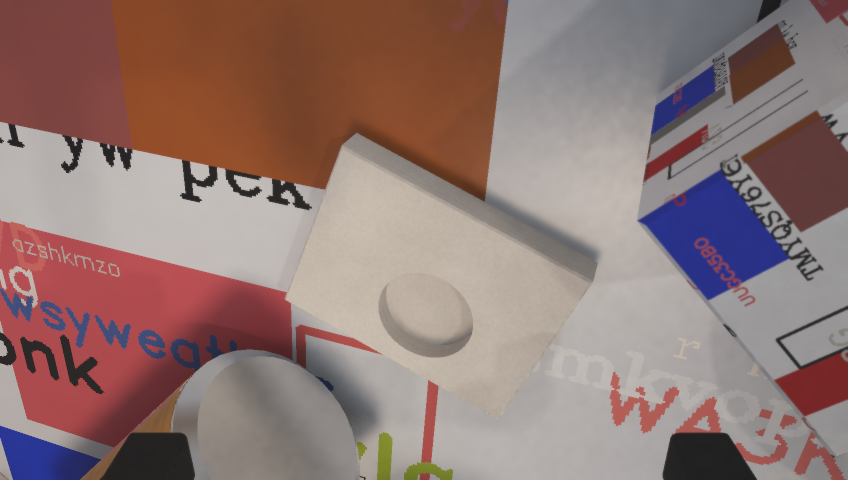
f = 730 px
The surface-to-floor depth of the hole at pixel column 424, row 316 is 0.2 inches.
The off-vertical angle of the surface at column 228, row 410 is 0°.
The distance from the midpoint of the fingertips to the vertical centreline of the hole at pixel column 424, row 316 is 0.7 inches.
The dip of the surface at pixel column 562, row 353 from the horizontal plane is 0°.
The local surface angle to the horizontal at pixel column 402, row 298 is 0°.
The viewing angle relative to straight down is 33°.
